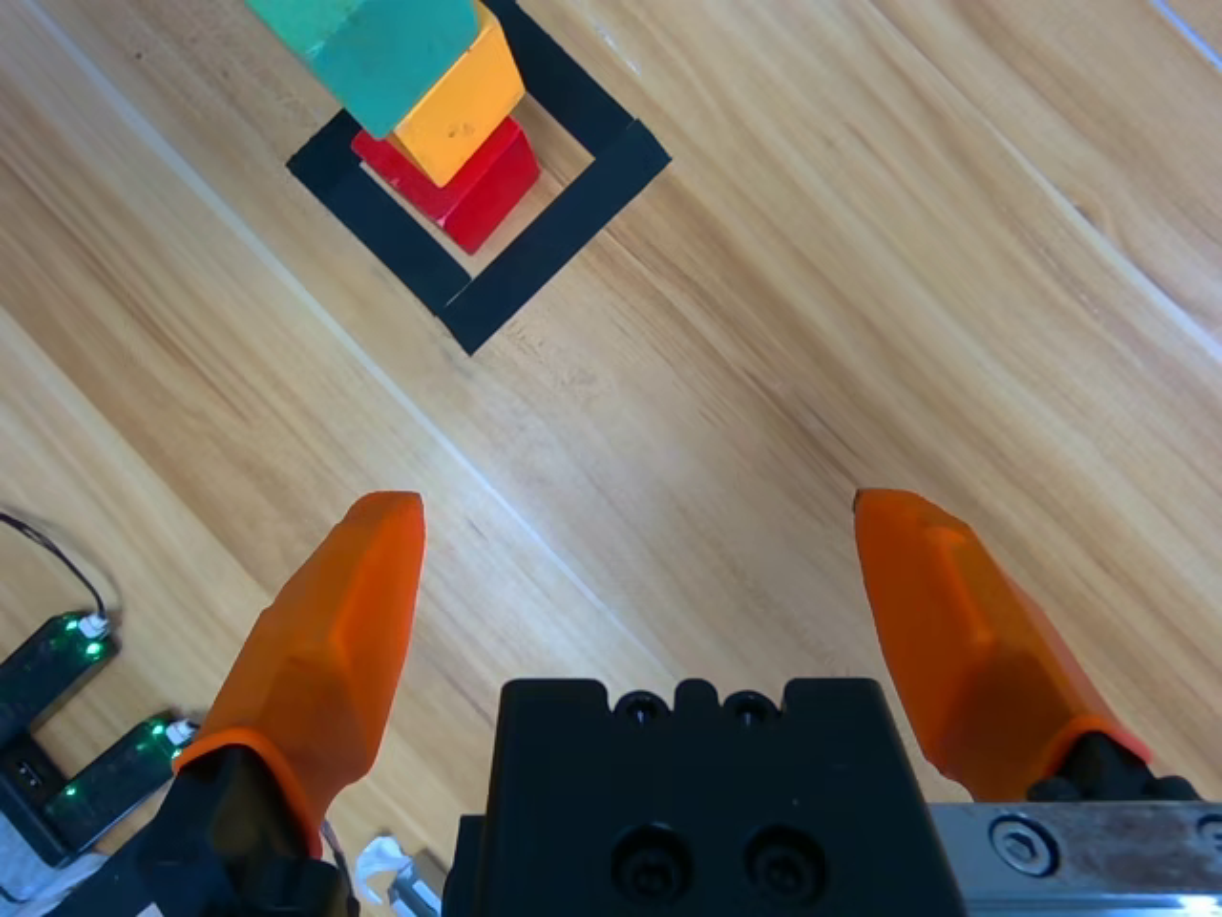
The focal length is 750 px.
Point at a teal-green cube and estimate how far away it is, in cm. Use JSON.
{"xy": [379, 52], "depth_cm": 17.8}
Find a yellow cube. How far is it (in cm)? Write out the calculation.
Location: (478, 94)
Opposite edges: (421, 169), (506, 42)
Size in pixels = √((506 - 421)² + (169 - 42)²) = 153 px
Real size ≈ 4.2 cm
Depth = focal length · real size / size in pixels = 750 · 4.2 / 153 = 20.6 cm
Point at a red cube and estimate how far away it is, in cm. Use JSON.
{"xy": [468, 209], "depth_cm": 24.6}
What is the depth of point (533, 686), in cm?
8.0
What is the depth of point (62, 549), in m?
0.290
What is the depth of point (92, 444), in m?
0.289
